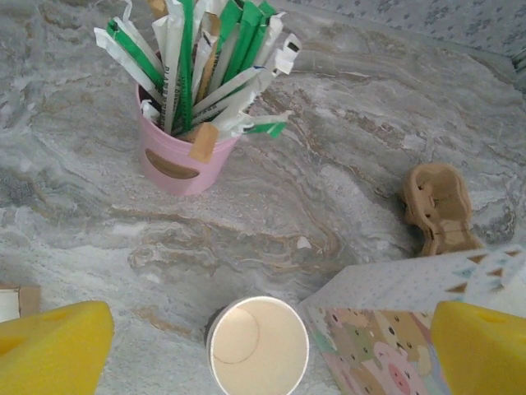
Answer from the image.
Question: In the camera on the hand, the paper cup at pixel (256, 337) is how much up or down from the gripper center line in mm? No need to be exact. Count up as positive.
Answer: -238

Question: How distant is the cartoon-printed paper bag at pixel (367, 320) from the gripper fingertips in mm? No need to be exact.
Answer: 229

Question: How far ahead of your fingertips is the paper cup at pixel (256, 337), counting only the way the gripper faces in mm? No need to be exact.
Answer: 200

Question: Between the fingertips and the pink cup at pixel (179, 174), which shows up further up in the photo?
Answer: the pink cup at pixel (179, 174)

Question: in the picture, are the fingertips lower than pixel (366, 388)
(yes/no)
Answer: no

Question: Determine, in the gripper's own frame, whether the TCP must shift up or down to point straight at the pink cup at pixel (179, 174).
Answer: down

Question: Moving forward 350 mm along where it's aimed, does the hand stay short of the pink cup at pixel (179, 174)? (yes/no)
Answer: no

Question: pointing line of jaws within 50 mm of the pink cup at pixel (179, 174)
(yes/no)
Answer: no

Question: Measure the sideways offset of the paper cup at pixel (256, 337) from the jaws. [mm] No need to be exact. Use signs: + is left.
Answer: 16

